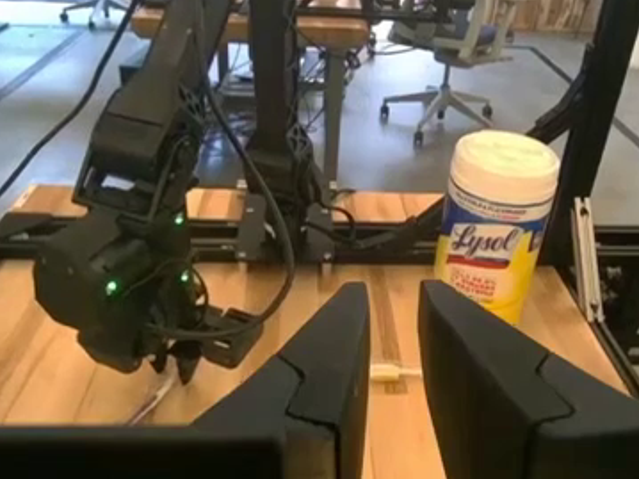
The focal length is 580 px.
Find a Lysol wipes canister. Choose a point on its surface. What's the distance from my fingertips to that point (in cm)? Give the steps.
Where the fingertips would meet: pixel (398, 296), depth ≈ 11.0 cm
Lysol wipes canister: pixel (506, 166), depth ≈ 55.9 cm
Forward = object depth - fingertip depth = 55.9 - 11.0 = 44.9 cm
Right of the fingertips ≈ 14.6 cm
Down from the fingertips ≈ -4.8 cm
Total distance = √(forward² + right² + down²) = √(44.9² + 14.6² + (-4.8)²) = 47.5 cm
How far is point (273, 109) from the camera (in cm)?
63.9
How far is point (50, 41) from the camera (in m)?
4.44
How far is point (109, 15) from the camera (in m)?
4.76
